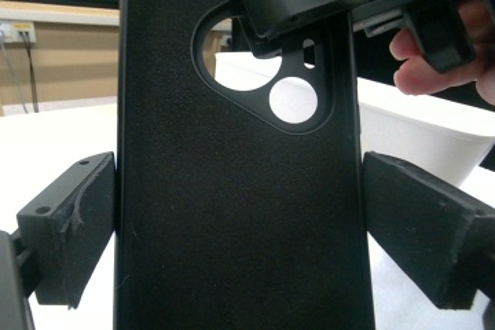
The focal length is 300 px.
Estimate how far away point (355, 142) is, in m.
0.09
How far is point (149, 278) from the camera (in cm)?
8.7
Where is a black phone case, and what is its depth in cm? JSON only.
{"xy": [241, 255], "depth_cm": 8.8}
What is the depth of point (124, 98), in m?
0.09
